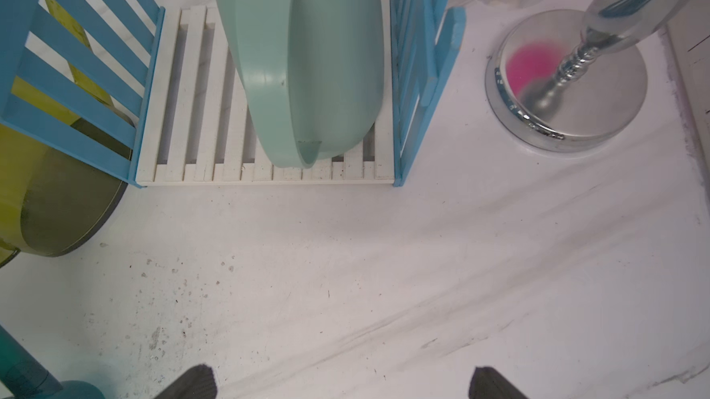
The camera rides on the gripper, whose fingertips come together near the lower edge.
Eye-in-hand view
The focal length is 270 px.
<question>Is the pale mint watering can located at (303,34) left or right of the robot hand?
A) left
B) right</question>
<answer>A</answer>
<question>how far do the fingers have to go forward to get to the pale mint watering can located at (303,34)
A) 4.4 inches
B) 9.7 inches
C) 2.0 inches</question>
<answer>A</answer>
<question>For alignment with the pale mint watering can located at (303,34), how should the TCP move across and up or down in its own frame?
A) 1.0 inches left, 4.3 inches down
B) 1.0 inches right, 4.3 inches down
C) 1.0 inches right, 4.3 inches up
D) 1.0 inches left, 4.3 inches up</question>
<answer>D</answer>
